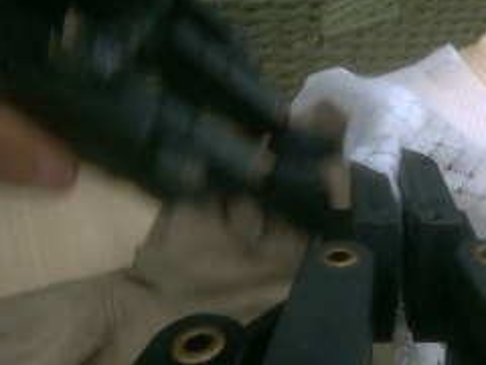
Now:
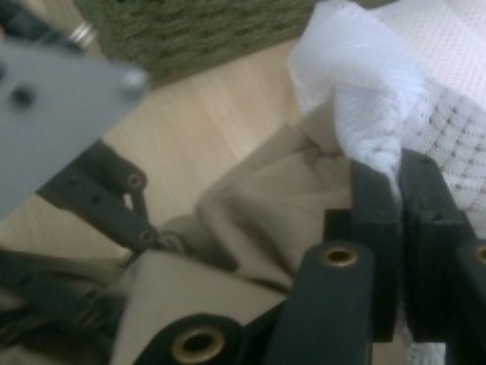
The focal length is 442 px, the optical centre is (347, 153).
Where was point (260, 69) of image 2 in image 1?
hidden
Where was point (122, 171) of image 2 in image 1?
moved
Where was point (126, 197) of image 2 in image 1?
moved
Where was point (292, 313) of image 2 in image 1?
on the gripper
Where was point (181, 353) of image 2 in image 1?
on the gripper
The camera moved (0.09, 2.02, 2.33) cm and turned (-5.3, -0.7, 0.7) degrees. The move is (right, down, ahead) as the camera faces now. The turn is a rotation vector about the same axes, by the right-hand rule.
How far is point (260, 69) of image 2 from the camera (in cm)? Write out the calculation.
Match in image 1: hidden, so can't triangulate
Depth ~ 32.3 cm
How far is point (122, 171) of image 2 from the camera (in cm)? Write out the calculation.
Match in image 1: it moved, so can't triangulate
Depth ~ 17.0 cm
